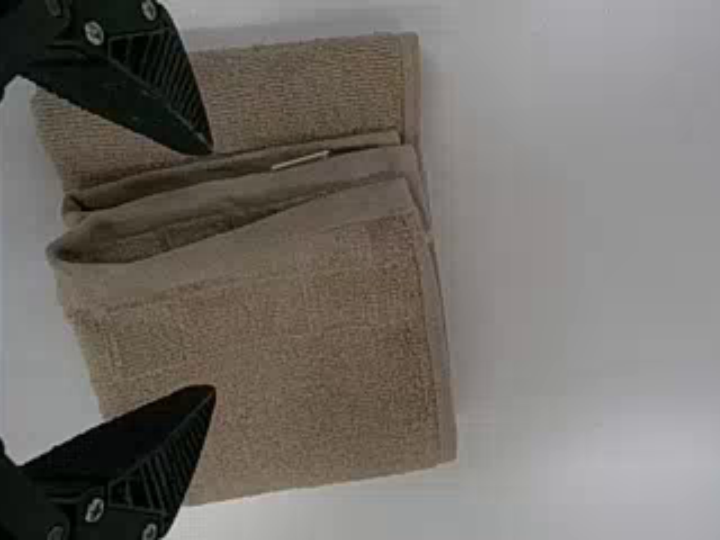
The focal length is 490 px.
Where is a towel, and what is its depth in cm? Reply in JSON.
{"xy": [241, 259], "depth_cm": 22.0}
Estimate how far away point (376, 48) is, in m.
0.223
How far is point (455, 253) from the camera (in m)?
0.270
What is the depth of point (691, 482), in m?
0.318
